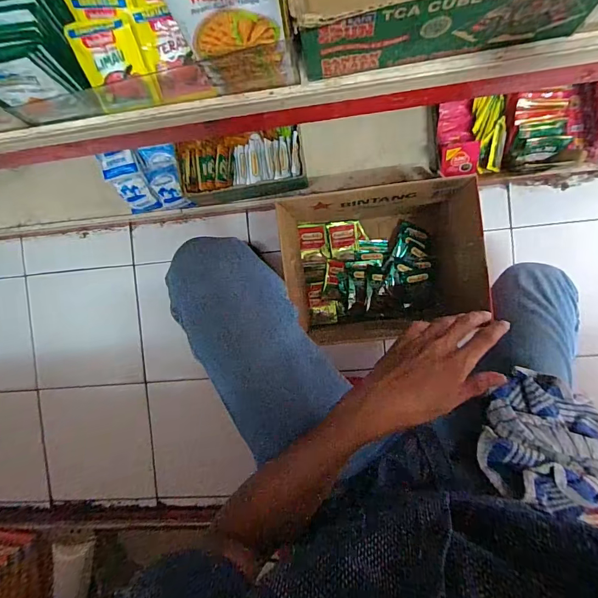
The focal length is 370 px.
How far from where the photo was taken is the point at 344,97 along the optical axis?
38.0cm

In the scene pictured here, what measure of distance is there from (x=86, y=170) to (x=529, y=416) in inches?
45.97

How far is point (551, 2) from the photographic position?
0.30 metres

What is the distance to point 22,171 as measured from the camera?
0.96m

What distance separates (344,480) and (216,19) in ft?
1.57

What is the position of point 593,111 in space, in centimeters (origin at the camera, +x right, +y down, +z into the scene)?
(54.5, -34.6, 67.9)

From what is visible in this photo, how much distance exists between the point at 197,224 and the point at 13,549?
34.93 inches

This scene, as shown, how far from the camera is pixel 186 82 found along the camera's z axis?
380 mm

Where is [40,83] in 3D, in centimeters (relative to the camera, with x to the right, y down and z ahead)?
(-24.2, -20.2, 34.4)

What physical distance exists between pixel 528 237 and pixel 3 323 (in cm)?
156.4

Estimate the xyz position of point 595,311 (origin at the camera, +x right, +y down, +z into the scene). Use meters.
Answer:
(0.684, 0.030, 0.846)

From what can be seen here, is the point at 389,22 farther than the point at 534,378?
No

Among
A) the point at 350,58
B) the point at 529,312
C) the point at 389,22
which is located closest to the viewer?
the point at 389,22

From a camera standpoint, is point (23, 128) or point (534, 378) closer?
point (23, 128)

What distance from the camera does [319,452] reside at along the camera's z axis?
16.44 inches

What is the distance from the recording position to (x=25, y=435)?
112.7 centimetres

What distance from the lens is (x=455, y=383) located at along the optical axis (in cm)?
34.7

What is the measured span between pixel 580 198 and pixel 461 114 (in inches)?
12.45

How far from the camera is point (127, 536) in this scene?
3.038ft

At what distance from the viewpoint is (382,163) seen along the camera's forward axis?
79.4 cm

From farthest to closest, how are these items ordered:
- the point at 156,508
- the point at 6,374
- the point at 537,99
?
the point at 6,374 → the point at 156,508 → the point at 537,99

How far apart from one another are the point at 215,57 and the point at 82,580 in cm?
112.6

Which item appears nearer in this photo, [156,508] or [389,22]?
[389,22]
